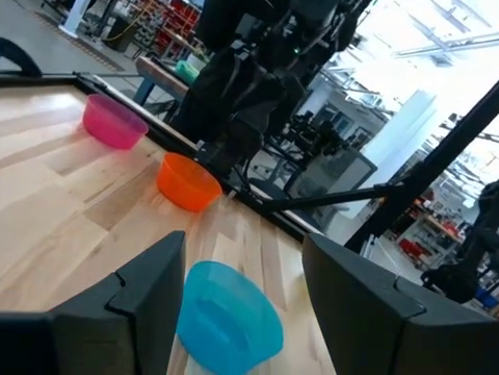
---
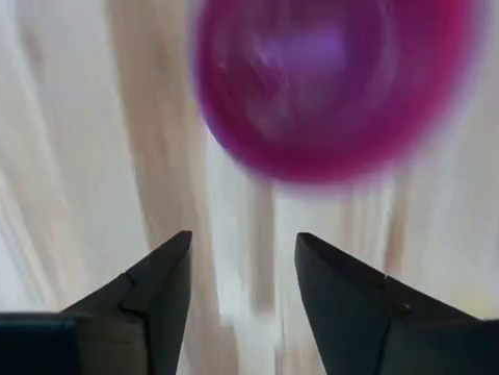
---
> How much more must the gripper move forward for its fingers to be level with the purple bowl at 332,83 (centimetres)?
11.9
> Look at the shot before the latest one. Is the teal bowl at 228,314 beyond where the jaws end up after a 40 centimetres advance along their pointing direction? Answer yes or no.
No
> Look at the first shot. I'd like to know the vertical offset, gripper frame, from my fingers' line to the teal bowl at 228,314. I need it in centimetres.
down: 21.4
